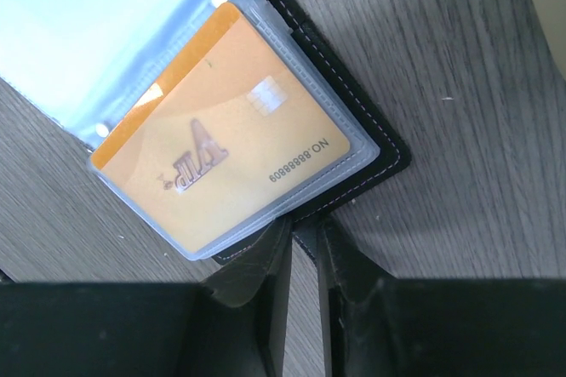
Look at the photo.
Question: gripper aperture needed for the gold card?
Options: 5.4 centimeters | 1.9 centimeters | 3.2 centimeters
Answer: 5.4 centimeters

Question: The gold card is how far from the camera?
Options: 46.9 centimeters | 93.9 centimeters | 23.4 centimeters | 11.7 centimeters
Answer: 11.7 centimeters

